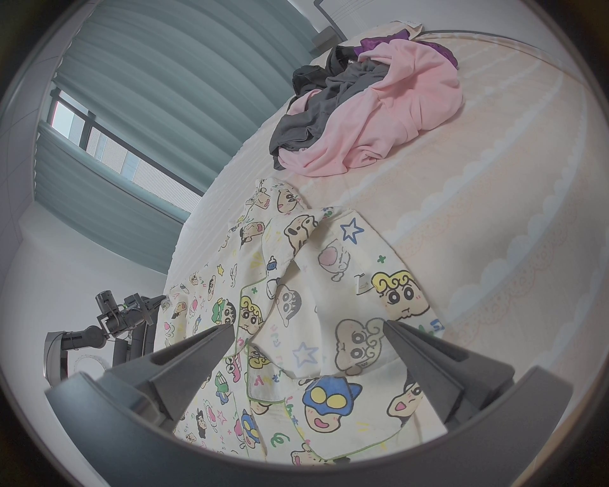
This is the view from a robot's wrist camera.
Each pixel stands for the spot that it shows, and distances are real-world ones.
The direct distance between point (x=197, y=163) and point (x=258, y=110) works out to 70.6 centimeters.
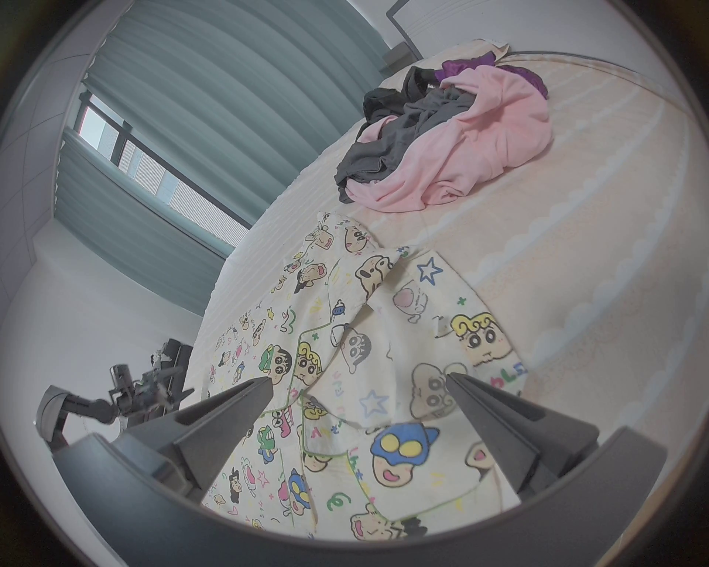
The direct distance between point (x=385, y=317) and point (x=197, y=219) works out to 200.0 centimeters.
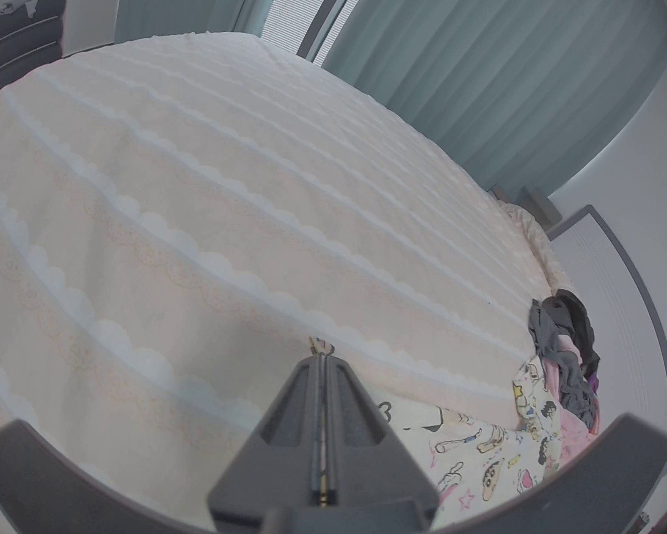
The direct distance between point (x=210, y=424) and point (x=332, y=191) works out to 24.9 centimeters.
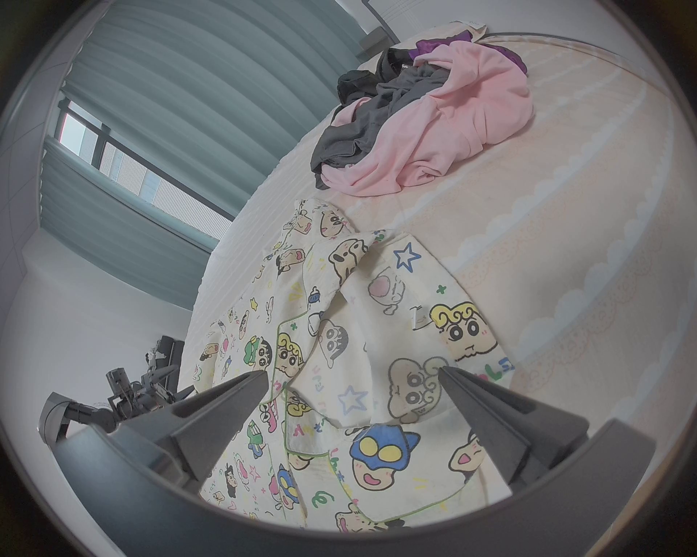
The direct distance between point (x=285, y=300) and point (x=510, y=319) works out to 23.0 centimeters.
